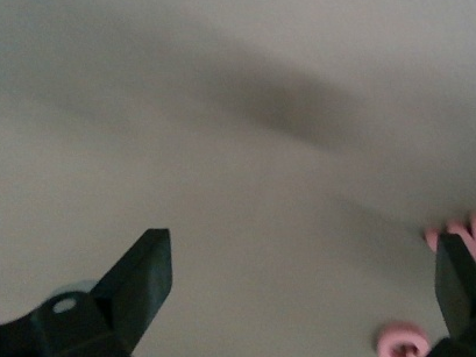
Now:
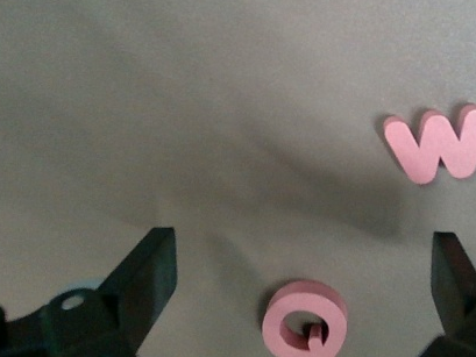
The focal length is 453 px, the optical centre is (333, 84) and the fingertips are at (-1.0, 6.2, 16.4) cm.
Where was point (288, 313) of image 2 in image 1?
[392, 342]
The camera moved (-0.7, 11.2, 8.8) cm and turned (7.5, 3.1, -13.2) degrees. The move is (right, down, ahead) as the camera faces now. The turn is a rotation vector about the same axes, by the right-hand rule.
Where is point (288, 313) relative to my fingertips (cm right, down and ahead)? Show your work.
In image 1: (392, 342)
Lens distortion: small
Corrected for the turn = (392, 342) rotated by (-7.5, -3.1, 13.2) degrees = (299, 431)
Shift in y = 431 - 313 = 118 px
Pixels from centre = 431 - 84 = 347 px
Depth = (focal length * move down - pixels from centre * move ahead) / shift = (453 * 11.2 - 347 * 8.8) / 118 = (5073.6 - 3053.6) / 118 = 2020 / 118 = 17.1 cm
Right of the camera = (x - centre x) * depth / focal length = (288 - 333) * 17.1 / 453 = -1.7 cm
Down from the camera = (y - centre y) * depth / focal length = (313 - 84) * 17.1 / 453 = 8.6 cm
From the fingertips = (right, down, depth) - fingertips = (-1.7, 8.6, 17.1) - (-1.0, 6.2, 16.4) = (-0.7, 2.4, 0.7) cm
Is that point where the fingertips would close? no
